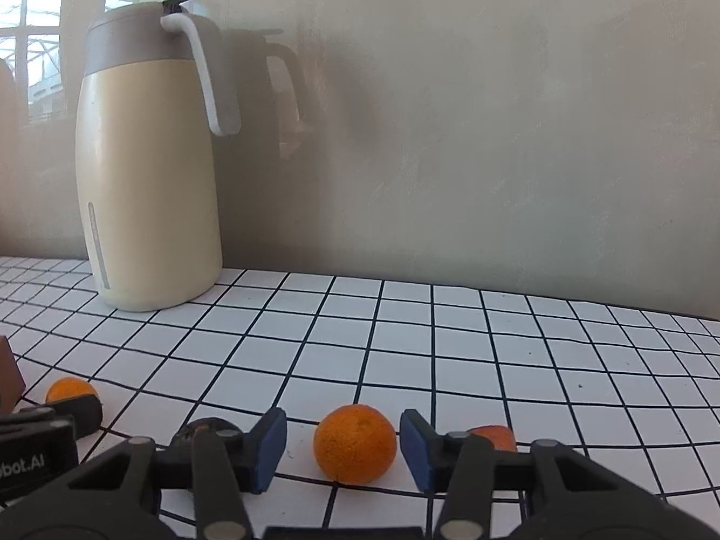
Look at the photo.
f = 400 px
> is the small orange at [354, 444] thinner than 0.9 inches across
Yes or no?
no
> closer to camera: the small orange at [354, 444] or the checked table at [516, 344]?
Of the checked table at [516, 344] and the small orange at [354, 444], the one nearer the lens is the small orange.
